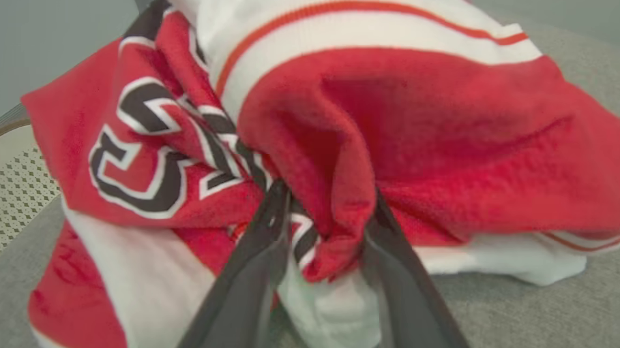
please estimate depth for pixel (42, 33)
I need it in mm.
Maybe 547 millimeters.
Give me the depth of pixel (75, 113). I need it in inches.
5.0 inches or so.
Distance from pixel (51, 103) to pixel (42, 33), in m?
Looks like 0.578 meters.
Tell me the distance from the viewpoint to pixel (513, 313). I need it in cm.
12.1 centimeters or so.
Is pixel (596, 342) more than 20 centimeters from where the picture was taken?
No
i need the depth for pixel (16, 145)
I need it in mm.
Its depth is about 467 millimeters.
